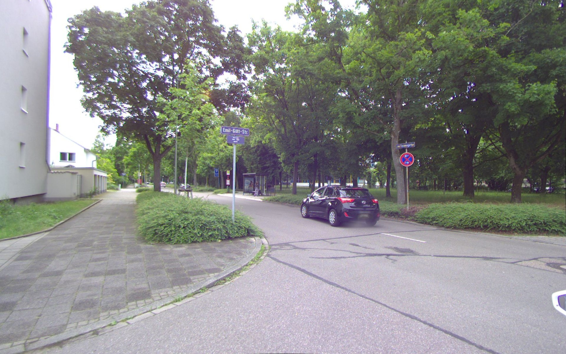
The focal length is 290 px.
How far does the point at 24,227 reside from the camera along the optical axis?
7579 millimetres

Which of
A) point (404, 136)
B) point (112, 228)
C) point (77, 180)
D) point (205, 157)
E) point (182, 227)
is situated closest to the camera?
point (182, 227)

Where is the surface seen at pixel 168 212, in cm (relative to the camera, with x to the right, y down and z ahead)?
(-309, 86, 767)

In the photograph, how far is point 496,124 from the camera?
15932 millimetres

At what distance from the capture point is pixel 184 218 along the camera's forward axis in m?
7.55

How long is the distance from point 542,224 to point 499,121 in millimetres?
8527

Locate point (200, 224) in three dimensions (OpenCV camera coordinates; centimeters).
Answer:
(-222, 113, 766)

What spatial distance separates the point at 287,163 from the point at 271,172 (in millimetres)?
9050

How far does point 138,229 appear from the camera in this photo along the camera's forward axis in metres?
7.58

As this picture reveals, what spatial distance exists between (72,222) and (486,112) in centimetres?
1873

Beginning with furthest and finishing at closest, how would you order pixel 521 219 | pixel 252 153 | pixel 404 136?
1. pixel 252 153
2. pixel 404 136
3. pixel 521 219

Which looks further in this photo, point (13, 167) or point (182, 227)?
point (13, 167)

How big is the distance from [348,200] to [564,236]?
6.40m

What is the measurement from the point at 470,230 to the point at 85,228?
1221cm

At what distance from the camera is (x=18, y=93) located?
1412 centimetres

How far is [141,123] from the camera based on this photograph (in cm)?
2058

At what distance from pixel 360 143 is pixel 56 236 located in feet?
61.0

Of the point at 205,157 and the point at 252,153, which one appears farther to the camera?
the point at 205,157

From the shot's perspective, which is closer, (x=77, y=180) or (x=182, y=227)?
(x=182, y=227)

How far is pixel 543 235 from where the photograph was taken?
891cm

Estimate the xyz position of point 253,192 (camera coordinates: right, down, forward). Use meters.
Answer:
(-3.56, 1.45, 32.15)

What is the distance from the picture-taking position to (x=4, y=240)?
656 centimetres

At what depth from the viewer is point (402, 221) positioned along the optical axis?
1176 cm
